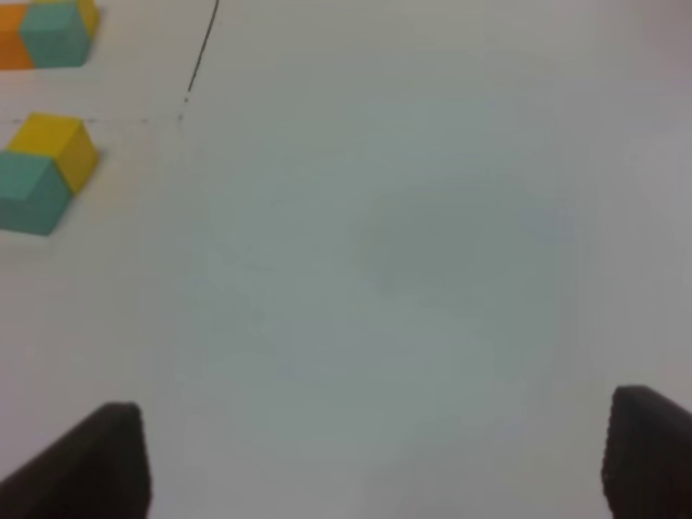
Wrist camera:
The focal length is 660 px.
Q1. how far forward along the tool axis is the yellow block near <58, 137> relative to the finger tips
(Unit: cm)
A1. 34.8

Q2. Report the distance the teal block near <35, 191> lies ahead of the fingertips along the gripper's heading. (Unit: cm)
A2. 31.0

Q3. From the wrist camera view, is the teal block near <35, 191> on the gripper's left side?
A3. Yes

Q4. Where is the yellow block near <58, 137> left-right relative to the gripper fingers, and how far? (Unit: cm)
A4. left 18.5

